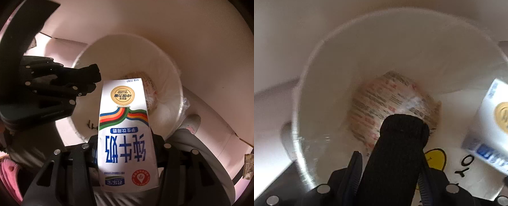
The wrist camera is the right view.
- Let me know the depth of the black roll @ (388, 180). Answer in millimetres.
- Approximately 83 millimetres
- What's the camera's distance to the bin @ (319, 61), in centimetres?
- Approximately 13.9 centimetres
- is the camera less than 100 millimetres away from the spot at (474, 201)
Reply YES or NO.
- YES
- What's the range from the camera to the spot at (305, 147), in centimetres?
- Approximately 13.5 centimetres
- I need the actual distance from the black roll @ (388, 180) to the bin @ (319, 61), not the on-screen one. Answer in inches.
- Approximately 4.3 inches
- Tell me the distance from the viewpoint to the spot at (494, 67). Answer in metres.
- Approximately 0.169 metres
